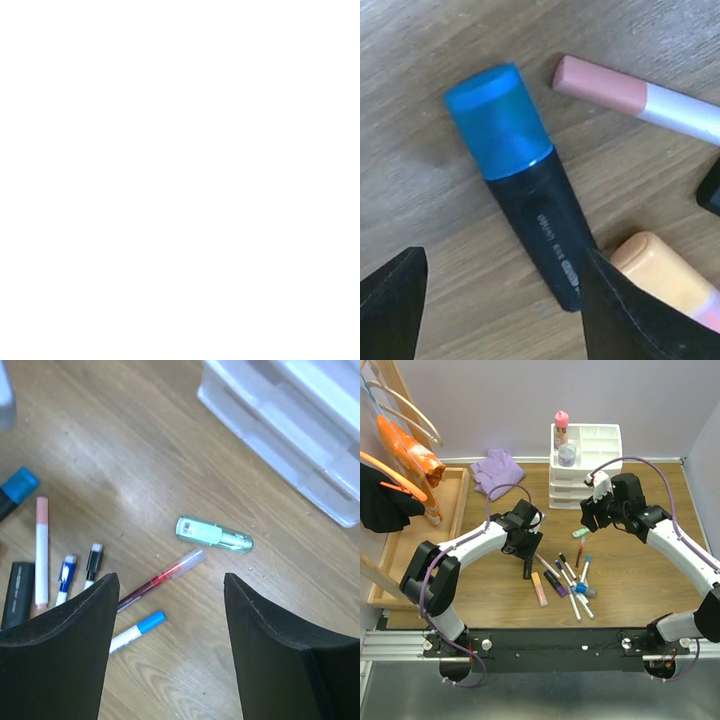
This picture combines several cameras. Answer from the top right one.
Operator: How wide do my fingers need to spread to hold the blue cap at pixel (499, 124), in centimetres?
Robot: My estimate is 2.6 centimetres.
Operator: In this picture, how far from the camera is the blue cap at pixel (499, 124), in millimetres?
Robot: I'd estimate 155 millimetres.
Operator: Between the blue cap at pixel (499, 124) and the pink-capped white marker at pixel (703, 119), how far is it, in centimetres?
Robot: Close to 7.2 centimetres.
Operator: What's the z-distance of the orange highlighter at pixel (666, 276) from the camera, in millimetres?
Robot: About 190 millimetres from the camera.
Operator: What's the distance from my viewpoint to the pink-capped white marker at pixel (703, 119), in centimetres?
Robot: The pink-capped white marker at pixel (703, 119) sits about 16.8 centimetres away.
